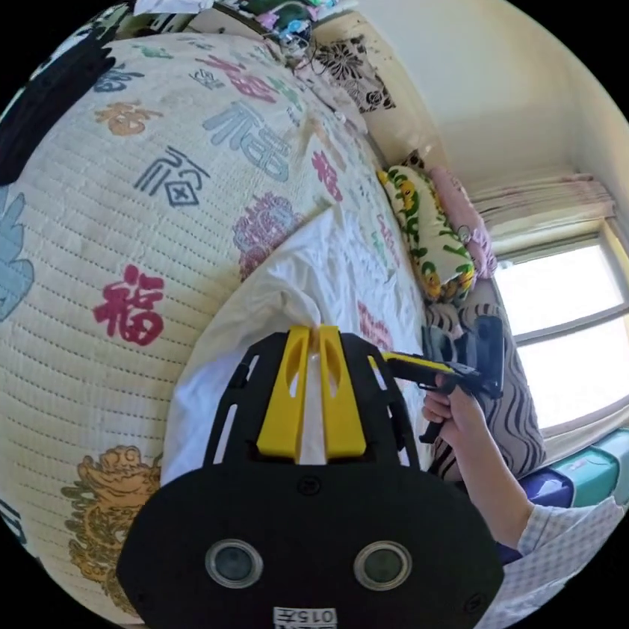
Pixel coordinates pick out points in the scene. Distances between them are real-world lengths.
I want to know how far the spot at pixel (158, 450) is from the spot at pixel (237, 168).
34.9cm
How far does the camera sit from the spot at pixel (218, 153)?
22.7cm
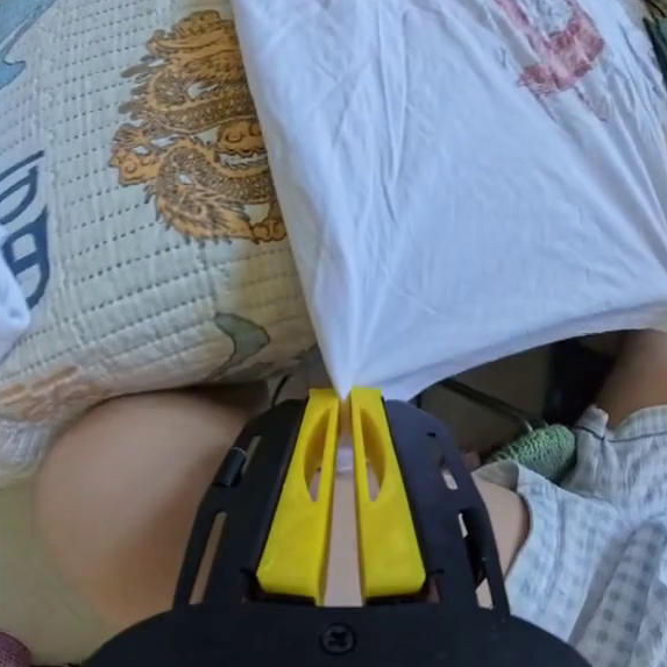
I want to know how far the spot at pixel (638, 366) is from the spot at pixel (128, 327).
68.9cm
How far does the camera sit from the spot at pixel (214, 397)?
23.5cm
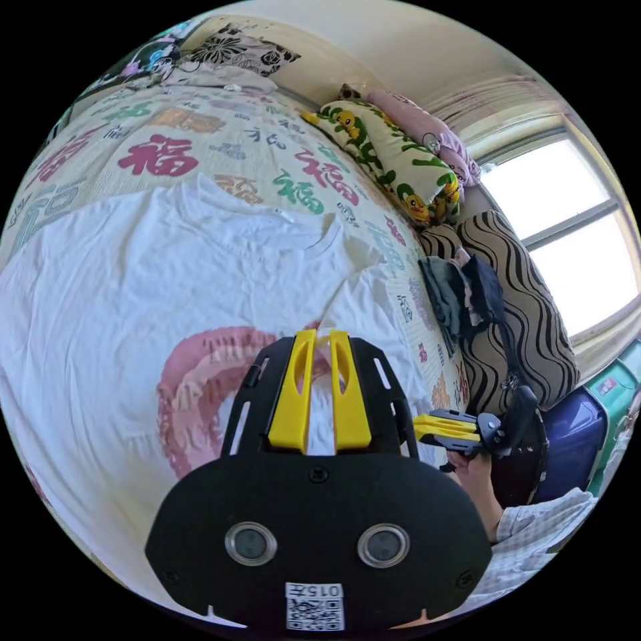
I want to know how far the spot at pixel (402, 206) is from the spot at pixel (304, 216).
92.0cm
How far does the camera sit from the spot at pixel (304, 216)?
31.3cm
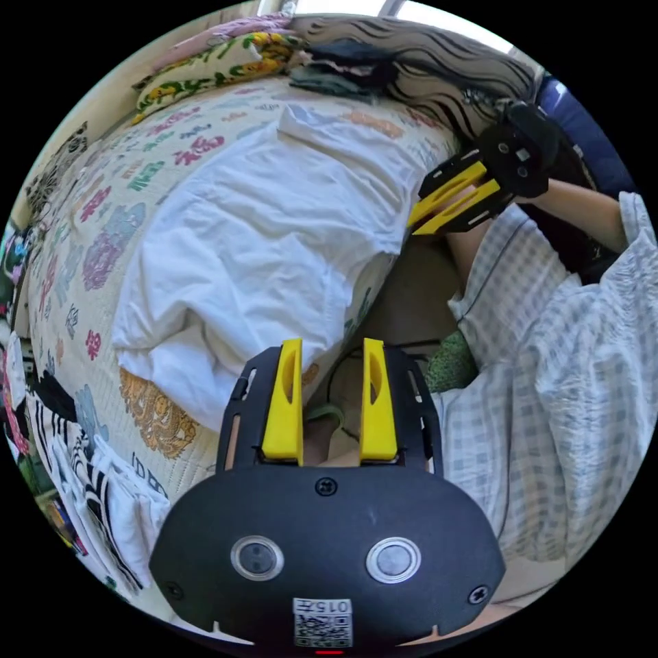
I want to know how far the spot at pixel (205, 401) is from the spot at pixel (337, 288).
22.4cm
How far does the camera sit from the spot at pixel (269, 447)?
6.2cm
